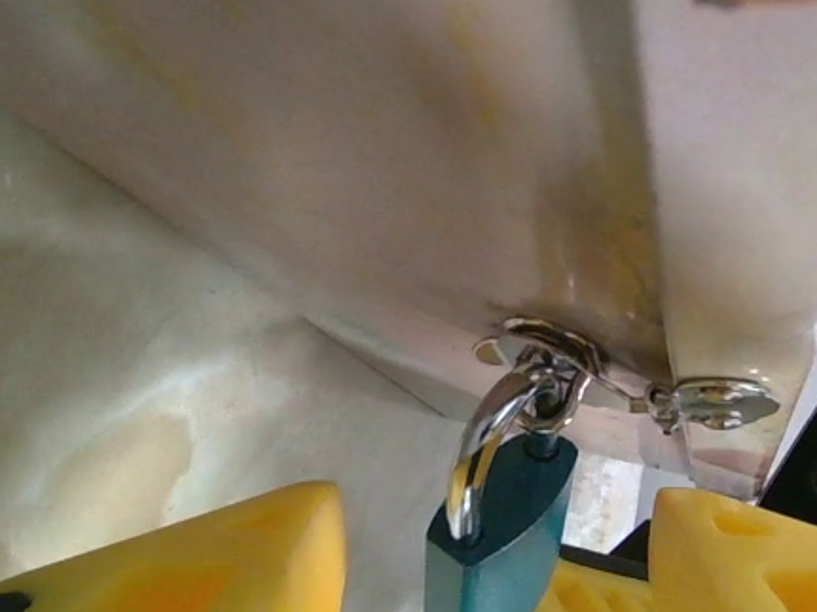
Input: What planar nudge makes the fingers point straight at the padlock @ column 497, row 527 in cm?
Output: 0.0 cm left, 0.3 cm down
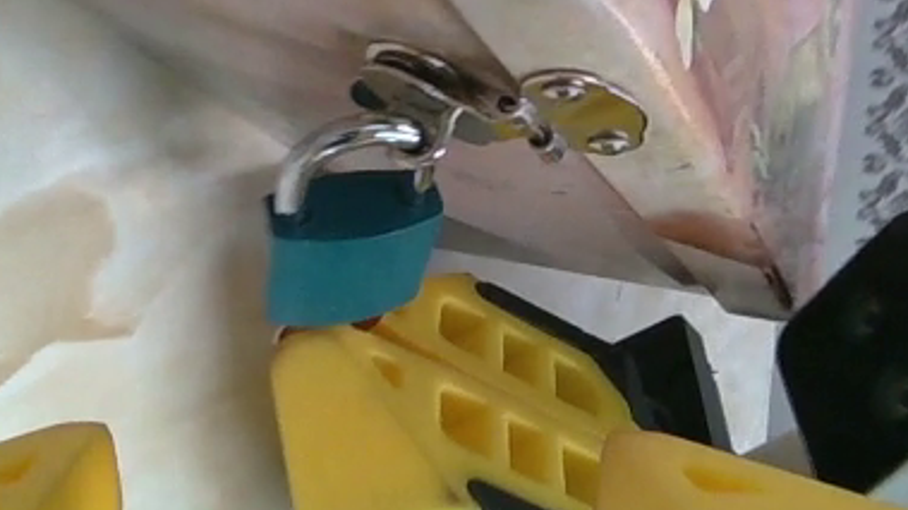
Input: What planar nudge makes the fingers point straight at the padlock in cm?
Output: 0.1 cm left, 0.3 cm up
